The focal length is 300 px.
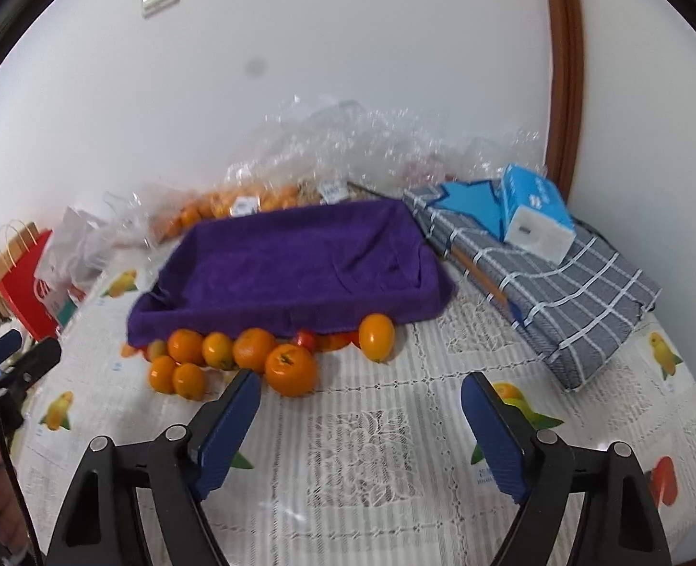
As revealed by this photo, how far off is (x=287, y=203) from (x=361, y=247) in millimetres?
180

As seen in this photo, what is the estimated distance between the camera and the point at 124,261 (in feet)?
1.44

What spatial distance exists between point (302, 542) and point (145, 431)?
17.4cm

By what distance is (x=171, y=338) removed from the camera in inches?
9.81

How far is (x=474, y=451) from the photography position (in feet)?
0.57

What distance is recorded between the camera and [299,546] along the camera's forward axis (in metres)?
0.13

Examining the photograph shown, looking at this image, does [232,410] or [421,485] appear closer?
[232,410]

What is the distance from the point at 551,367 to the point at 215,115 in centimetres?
64.8

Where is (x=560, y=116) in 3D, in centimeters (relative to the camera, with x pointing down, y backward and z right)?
(-35.7, -42.4, 43.9)

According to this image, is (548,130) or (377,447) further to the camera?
(548,130)

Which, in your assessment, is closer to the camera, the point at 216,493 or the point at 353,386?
the point at 216,493

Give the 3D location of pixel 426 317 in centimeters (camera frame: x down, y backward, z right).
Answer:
(3.3, -27.3, 7.4)

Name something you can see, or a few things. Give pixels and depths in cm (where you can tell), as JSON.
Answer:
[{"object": "oval orange fruit", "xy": [376, 337], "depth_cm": 24.2}, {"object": "blue tissue pack", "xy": [537, 213], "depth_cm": 28.1}, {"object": "purple towel", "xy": [297, 266], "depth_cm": 35.8}, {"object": "lace fruit-print tablecloth", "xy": [364, 453]}]

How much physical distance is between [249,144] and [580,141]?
2.232ft

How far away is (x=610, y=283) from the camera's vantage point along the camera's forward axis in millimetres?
251

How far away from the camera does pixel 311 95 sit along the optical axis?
461 millimetres

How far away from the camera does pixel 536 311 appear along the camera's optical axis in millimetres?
221

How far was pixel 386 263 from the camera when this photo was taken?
13.40 inches
